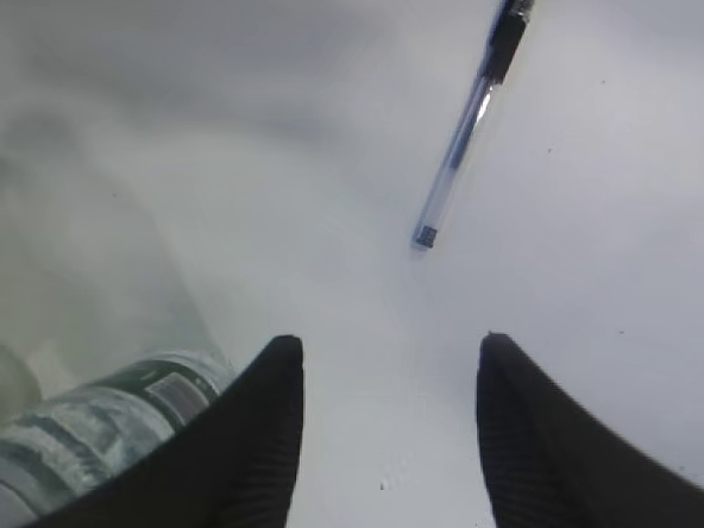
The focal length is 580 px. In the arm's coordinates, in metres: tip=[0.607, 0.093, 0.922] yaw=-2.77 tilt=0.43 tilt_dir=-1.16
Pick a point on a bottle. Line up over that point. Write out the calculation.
Bottle: pixel (107, 422)
Spot straight below the gripper: (392, 312)
Offset right in the image: about -0.080 m
Offset up in the image: about -0.023 m
Image right, in the arm's axes = (cos(yaw), sin(yaw)) = (cos(-2.77), sin(-2.77)) = (-0.932, -0.363)
Image up, in the arm's axes = (-sin(yaw), cos(yaw)) = (0.363, -0.932)
Move = offset right * image right + offset up * image up = -0.080 * (-0.932, -0.363) + (-0.023) * (0.363, -0.932) = (0.066, 0.050) m
Target = tip + move = (0.607, 0.093) + (0.066, 0.050) = (0.673, 0.143) m
Distance to move = sqrt(0.066^2 + 0.050^2) = 0.083 m
Lined up before the move (within 0.02 m)? 0.083 >= 0.02, so no
